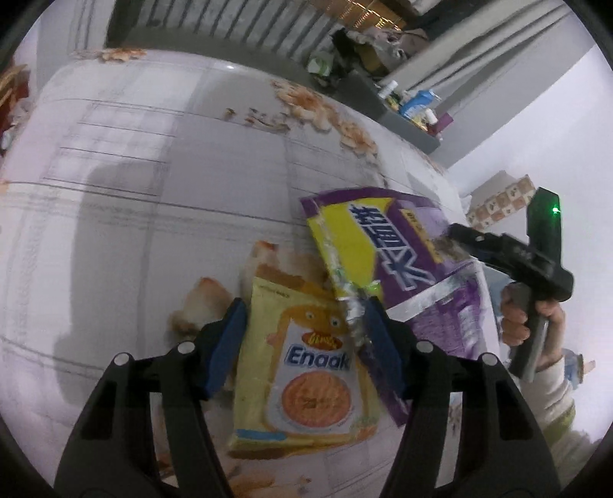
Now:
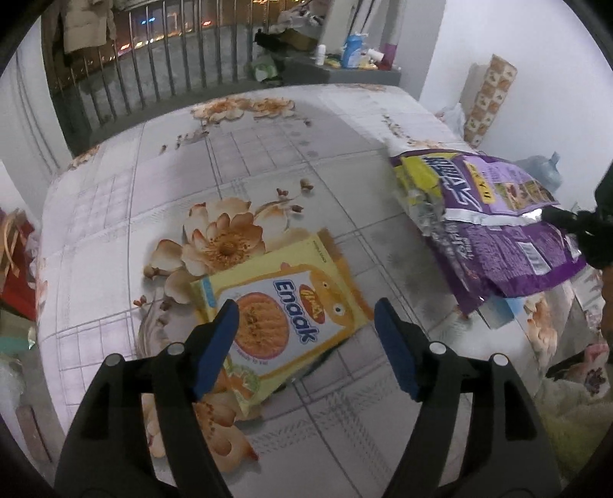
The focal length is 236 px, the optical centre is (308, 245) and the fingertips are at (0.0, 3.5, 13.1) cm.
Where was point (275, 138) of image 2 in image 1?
[356, 187]
